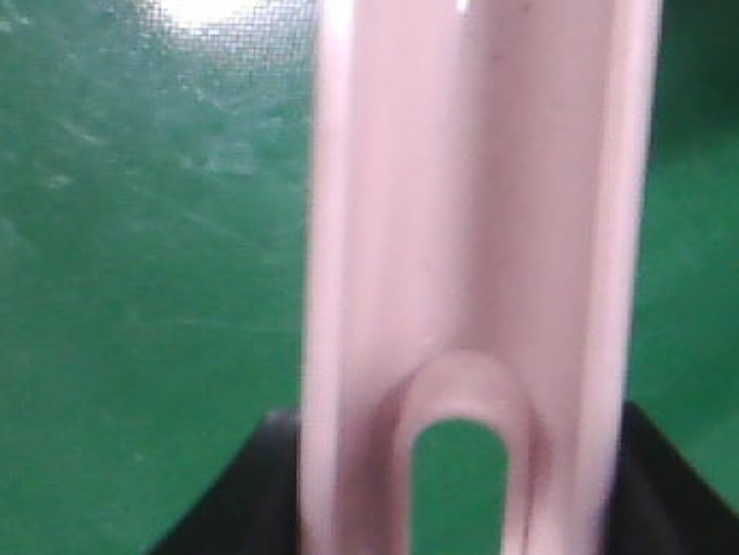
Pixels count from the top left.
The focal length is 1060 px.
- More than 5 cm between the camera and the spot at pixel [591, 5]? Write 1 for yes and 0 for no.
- 1
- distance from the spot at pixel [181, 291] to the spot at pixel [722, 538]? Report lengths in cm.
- 15.4 cm
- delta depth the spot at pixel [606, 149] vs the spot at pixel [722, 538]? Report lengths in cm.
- 2.2 cm
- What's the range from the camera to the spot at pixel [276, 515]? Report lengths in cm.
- 9.4 cm
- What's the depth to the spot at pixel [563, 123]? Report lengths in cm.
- 11.2 cm
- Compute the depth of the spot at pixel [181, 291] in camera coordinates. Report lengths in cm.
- 22.4 cm
